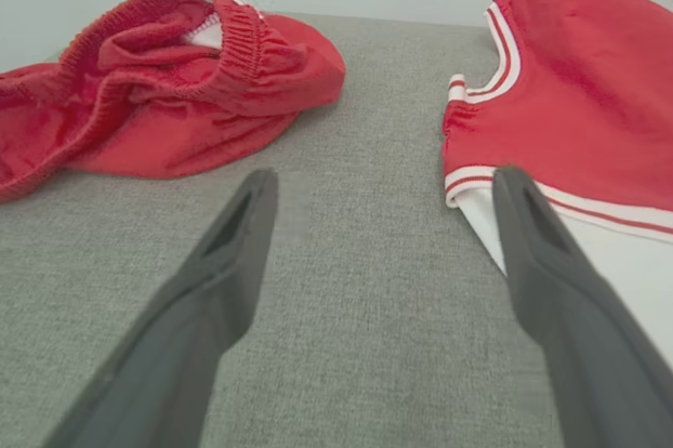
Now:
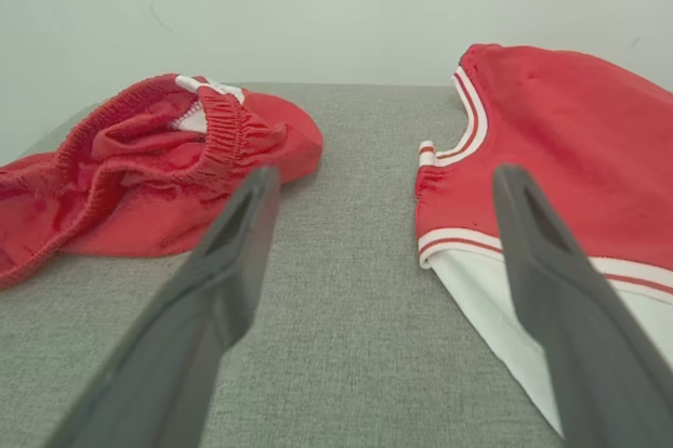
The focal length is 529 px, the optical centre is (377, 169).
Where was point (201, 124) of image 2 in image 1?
[216, 38]
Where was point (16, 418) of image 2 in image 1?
[11, 335]
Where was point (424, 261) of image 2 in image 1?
[451, 199]
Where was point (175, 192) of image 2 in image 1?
[186, 110]
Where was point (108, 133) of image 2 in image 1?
[116, 41]
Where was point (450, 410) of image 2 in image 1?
[473, 357]
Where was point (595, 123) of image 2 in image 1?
[642, 68]
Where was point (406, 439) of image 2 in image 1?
[424, 384]
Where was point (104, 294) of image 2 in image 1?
[108, 214]
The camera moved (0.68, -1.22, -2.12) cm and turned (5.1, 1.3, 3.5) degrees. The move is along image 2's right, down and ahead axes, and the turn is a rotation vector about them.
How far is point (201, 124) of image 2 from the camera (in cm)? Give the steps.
In image 1: (216, 38)
Lens distortion: small
Corrected for the turn = (216, 38) rotated by (-5.1, -1.3, -3.5) degrees = (199, 96)
Parallax in y = 96 - 124 = -28 px
Pixels from centre = 96 - 169 = -73 px
Depth = (focal length * move down - pixels from centre * move ahead) / parallax = (529 * (-1.22) - (-73) * (-2.12)) / (-28) = (-645.38 - 154.76) / (-28) = -800.14 / (-28) = 28.6 cm
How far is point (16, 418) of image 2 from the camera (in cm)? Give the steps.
In image 1: (11, 335)
Lens distortion: too large to triangulate
Depth by eye: about 21.4 cm
